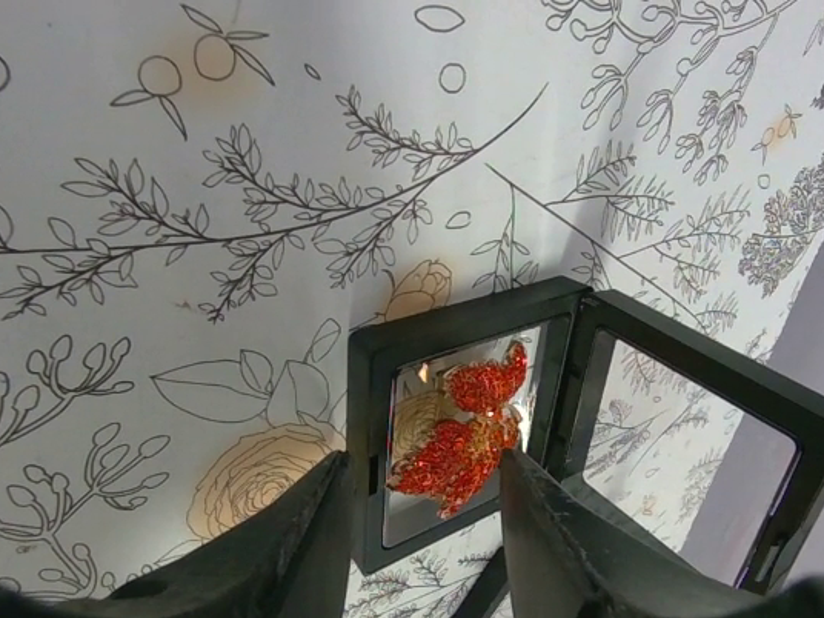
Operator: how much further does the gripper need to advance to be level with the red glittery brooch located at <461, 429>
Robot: about 10mm
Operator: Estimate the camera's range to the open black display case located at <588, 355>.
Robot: about 177mm
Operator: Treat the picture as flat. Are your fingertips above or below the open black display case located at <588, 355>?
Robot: below
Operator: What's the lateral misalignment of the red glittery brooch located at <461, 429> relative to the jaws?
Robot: right by 9mm
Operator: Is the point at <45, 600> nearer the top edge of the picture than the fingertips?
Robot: no
